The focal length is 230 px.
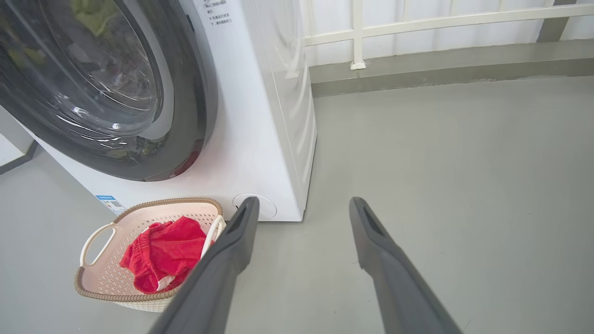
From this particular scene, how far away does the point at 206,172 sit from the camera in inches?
18.60

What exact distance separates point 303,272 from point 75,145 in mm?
528

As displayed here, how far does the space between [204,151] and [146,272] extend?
0.237m

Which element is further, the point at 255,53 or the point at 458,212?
the point at 458,212

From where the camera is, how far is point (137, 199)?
58.9cm

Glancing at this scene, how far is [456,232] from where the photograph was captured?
0.475m

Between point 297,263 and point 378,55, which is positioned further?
point 378,55

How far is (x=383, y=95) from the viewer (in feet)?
3.248

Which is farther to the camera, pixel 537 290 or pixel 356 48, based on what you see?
pixel 356 48

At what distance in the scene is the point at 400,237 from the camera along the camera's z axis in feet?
1.615

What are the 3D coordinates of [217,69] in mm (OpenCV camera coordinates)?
(-110, -138, 320)

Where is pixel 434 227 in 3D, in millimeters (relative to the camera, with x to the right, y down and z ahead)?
(303, 131, 494)

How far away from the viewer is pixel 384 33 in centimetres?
94.5

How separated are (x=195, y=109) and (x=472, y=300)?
0.550m

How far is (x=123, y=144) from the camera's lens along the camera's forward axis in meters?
0.431

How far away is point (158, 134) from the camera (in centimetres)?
39.6

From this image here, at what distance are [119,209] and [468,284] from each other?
861 millimetres
